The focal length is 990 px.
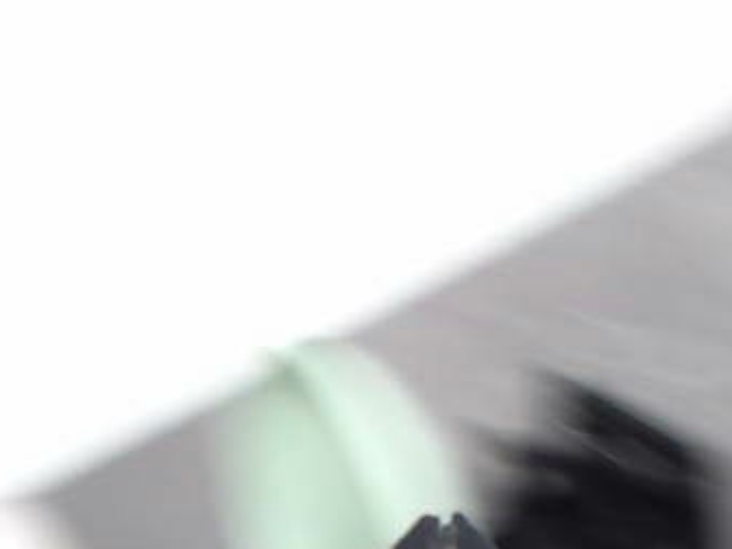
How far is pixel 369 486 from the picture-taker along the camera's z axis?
1.374 ft

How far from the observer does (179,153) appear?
2.359 ft

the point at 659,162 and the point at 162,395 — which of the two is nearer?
the point at 162,395

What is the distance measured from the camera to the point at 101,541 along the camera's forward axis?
0.66 meters

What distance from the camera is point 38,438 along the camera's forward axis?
2.411ft

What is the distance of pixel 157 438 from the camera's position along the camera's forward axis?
2.472ft

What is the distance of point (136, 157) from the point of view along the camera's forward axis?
706mm

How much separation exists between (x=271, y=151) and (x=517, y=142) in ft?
0.73

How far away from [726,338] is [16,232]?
0.48 meters

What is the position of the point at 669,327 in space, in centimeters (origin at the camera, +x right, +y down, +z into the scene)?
(21.6, 3.8, 68.9)

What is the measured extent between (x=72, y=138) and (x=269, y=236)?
160mm

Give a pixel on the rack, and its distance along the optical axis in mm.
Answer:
[611, 497], 524 mm

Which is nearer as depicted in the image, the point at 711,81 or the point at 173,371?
the point at 173,371

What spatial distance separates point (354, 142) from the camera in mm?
780

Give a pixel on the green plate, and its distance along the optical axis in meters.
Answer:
(338,478), 0.463 meters

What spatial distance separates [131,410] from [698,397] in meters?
0.41

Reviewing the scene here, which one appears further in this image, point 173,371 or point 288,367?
point 173,371

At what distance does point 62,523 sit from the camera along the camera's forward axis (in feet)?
2.27

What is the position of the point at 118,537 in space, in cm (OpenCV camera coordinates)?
(-16.3, 17.4, 66.0)
